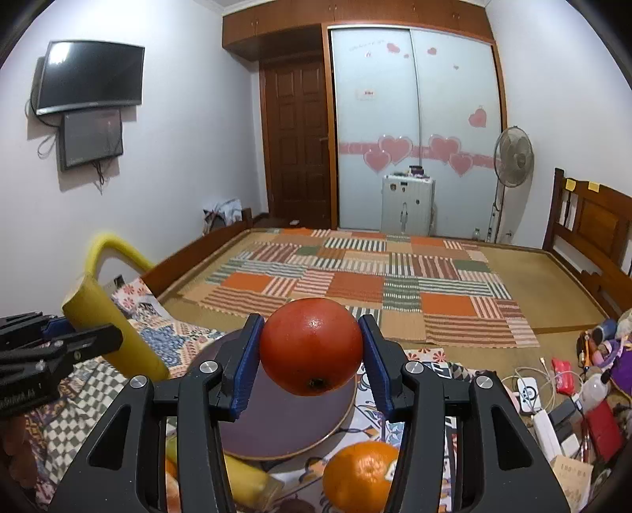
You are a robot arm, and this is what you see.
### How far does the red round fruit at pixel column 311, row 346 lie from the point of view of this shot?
9.1 cm

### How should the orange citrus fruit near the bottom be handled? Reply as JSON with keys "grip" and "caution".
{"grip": "gentle, around the widest part", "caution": "don't squeeze hard enough to split the peel"}

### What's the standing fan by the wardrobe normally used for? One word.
Cooling

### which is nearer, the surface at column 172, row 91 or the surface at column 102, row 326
the surface at column 102, row 326

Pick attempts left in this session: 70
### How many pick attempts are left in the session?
There are 70 pick attempts left.

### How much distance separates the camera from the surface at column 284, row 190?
274.9 cm

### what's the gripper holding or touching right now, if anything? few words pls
A red tomato

